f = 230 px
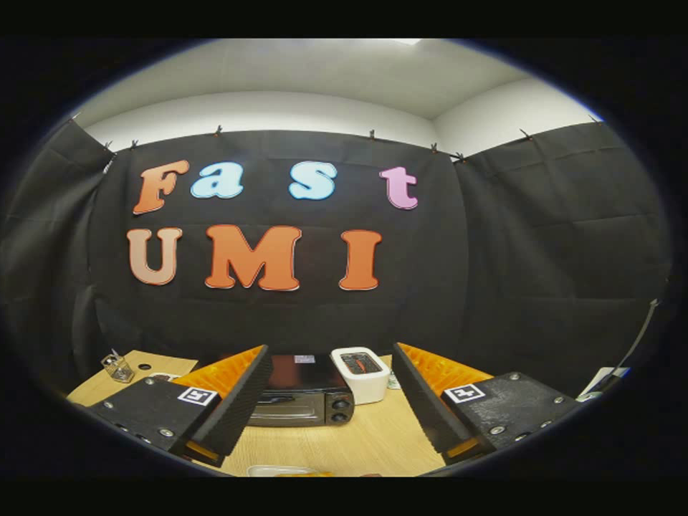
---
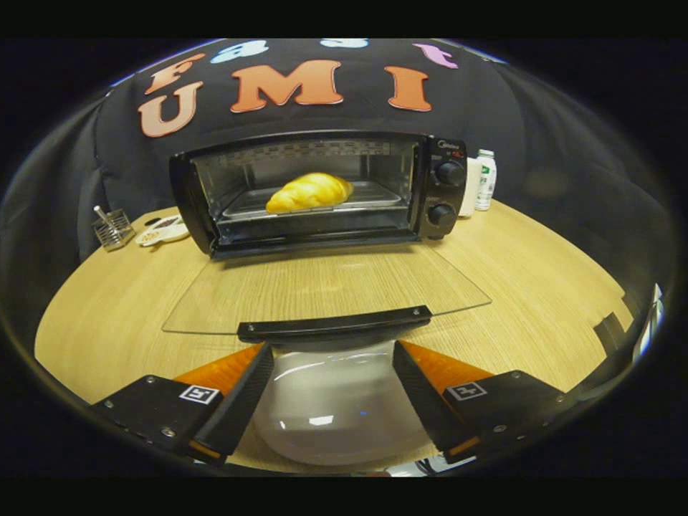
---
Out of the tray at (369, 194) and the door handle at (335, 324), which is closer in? door handle
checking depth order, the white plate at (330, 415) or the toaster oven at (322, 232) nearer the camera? white plate
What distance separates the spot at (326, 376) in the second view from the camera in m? 0.152
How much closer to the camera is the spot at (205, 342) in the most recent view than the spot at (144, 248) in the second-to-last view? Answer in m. 0.614
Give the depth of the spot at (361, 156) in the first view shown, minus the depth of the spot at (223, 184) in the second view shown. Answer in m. 0.764
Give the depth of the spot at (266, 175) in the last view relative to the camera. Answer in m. 0.427
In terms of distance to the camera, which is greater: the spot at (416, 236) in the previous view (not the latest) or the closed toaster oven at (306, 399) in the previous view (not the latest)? spot at (416, 236) in the previous view (not the latest)
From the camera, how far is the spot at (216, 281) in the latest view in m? 0.269
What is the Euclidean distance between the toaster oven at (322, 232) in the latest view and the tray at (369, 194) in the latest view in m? 0.104
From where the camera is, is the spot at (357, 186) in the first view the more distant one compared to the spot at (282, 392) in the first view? Yes
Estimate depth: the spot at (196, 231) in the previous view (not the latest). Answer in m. 0.869
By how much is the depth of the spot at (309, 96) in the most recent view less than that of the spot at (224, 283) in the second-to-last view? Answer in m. 0.254
